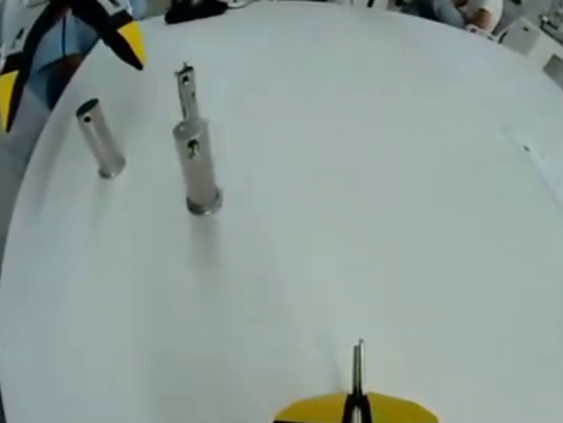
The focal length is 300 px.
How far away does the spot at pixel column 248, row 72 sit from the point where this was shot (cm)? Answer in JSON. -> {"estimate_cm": 31.2}
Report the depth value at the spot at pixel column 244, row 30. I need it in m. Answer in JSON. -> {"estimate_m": 0.396}
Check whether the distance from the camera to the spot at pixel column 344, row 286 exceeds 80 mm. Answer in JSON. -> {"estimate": true}
